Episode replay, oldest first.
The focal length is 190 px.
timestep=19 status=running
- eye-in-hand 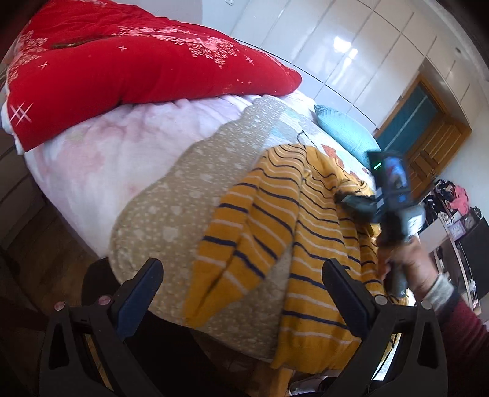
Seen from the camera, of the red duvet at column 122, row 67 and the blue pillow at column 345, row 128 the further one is the blue pillow.
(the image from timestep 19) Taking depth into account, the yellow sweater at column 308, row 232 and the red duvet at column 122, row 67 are 35.6 cm apart.
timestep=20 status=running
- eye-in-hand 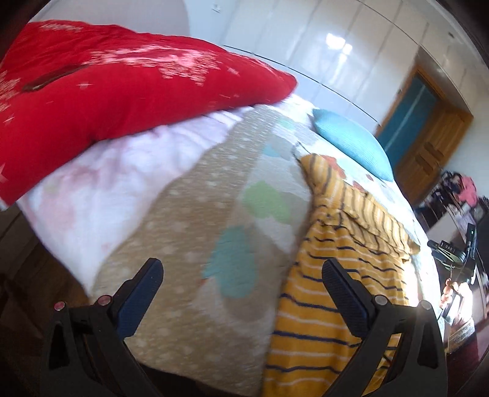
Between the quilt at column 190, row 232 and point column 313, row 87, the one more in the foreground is the quilt at column 190, row 232.
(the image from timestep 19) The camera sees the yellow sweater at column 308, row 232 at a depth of 24.3 cm.
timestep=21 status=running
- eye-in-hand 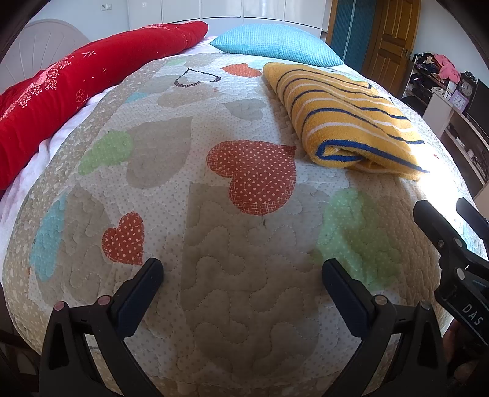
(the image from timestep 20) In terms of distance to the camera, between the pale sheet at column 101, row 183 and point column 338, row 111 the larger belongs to point column 338, row 111.
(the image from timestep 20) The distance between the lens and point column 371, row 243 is 30.3 cm.
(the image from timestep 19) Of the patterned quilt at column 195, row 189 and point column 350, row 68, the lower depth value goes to the patterned quilt at column 195, row 189.
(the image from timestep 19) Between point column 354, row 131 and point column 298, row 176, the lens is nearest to point column 298, row 176.
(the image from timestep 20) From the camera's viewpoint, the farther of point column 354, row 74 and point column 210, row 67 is point column 354, row 74.
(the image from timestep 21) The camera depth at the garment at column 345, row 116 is 13.6 cm.
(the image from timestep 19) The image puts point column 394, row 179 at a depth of 20.7 cm.
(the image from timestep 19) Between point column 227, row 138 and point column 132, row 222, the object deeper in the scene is point column 227, row 138.
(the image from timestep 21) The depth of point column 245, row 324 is 9.6 cm.
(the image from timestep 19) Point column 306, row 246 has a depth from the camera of 22.1 cm.
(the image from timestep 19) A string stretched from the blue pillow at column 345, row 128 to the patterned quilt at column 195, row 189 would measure 72.4 cm.
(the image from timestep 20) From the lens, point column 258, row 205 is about 28.6 cm away.
